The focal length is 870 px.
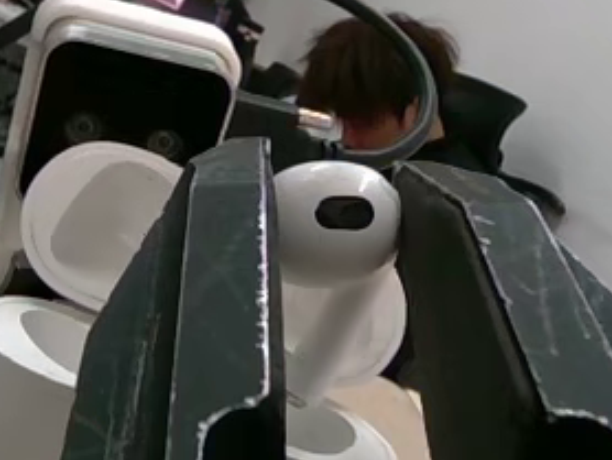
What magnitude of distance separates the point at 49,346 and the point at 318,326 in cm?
4.5

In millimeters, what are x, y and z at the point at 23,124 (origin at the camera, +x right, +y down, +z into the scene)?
(-62, -23, 187)

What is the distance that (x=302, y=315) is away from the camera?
0.115 m

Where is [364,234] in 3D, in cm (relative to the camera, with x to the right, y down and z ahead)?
(0.6, 0.0, 9.9)

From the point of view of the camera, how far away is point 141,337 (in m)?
0.067

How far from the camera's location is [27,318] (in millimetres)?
133

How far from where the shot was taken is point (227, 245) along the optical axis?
7.3cm

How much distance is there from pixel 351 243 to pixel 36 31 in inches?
4.45

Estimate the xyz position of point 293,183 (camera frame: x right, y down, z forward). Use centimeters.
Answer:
(-0.1, -0.5, 9.9)

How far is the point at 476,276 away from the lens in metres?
0.073

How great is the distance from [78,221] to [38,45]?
45 millimetres

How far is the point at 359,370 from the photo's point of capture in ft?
0.419

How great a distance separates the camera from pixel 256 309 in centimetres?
6.7

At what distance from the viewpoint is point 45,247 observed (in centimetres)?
15.8

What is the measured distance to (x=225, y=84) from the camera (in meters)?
0.185
